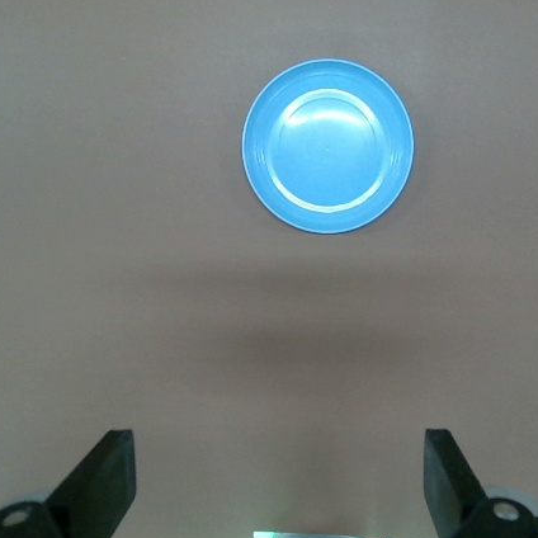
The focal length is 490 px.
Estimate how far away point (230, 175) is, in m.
0.60
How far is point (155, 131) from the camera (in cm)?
59.0
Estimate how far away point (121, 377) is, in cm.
65.1
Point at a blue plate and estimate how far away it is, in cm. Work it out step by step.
Position in the image: (326, 152)
Opposite edges: (328, 60), (328, 232)
Apparent span = 232 - 60 = 172 px
Actual span ≈ 19.7 cm
Depth = focal length * actual span / apparent span = 490 * 19.7 / 172 = 56.1 cm
